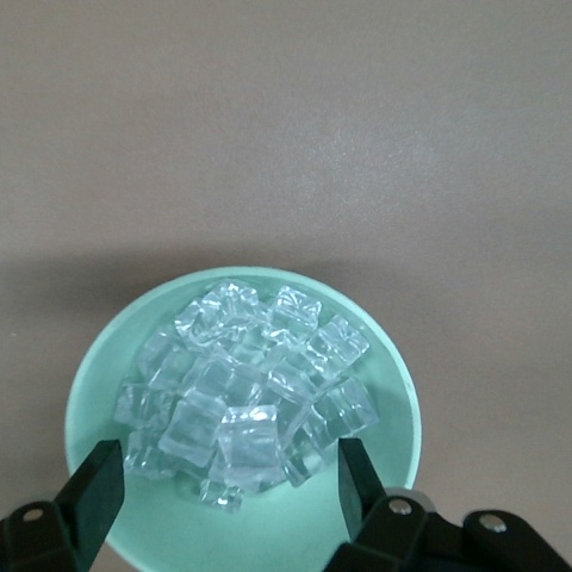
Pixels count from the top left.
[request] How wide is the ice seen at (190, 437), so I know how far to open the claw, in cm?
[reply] 2 cm
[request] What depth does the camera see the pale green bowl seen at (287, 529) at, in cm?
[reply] 20 cm
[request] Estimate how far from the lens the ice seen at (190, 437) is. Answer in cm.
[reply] 20 cm
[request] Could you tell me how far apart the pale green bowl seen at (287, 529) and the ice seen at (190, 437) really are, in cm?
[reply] 6 cm
